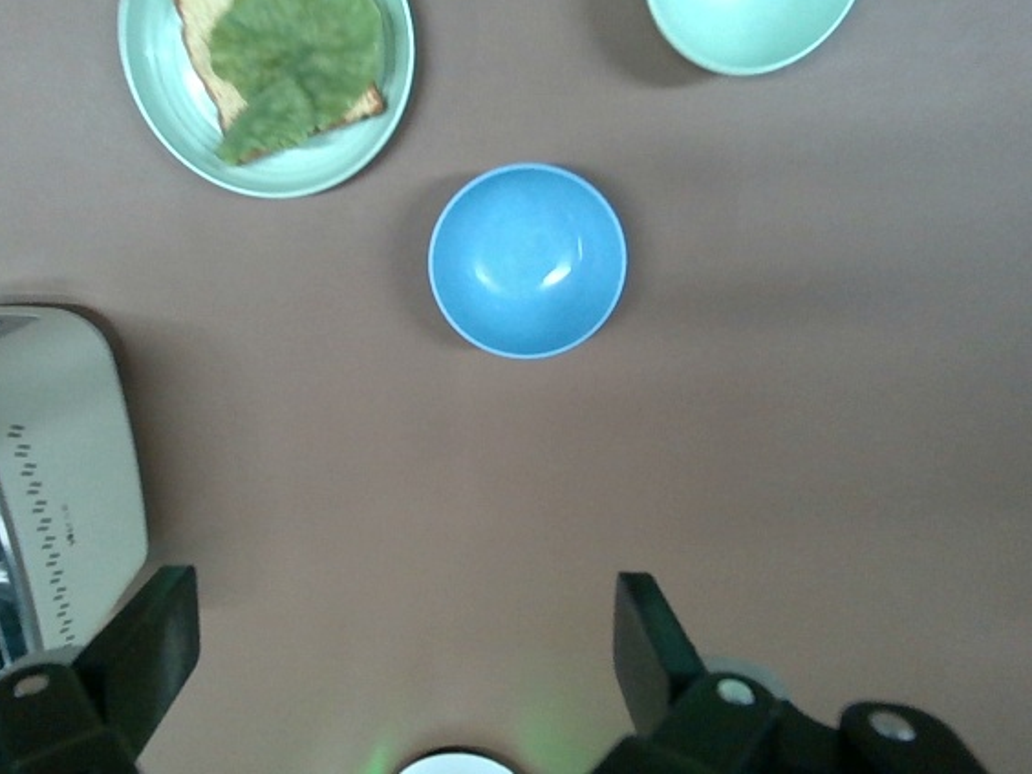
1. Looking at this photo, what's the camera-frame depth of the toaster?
0.419 m or so.
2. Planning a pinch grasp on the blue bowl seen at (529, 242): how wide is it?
About 0.135 m.
